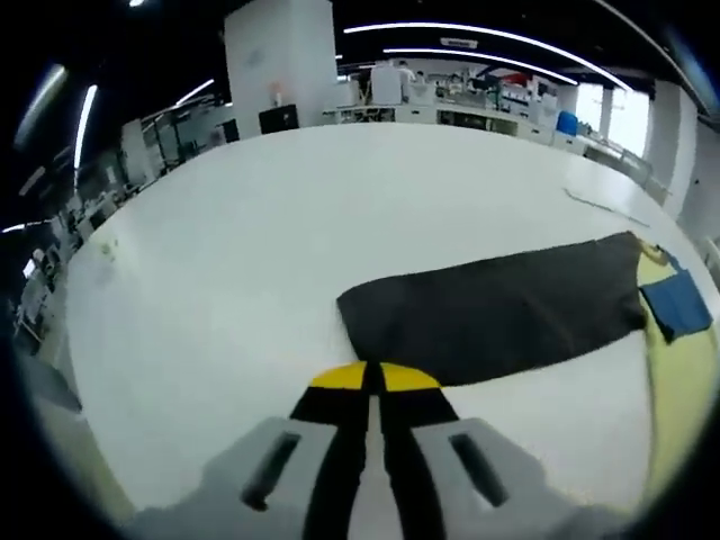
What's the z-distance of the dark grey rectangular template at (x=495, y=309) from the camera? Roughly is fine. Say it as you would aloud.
one hundred fifty-nine millimetres
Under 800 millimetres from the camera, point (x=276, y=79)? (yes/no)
no
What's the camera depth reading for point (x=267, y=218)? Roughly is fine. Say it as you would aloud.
two hundred ninety-seven millimetres
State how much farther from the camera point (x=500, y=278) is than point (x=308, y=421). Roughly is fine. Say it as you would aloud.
one hundred fifteen millimetres
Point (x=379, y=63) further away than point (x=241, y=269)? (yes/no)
yes
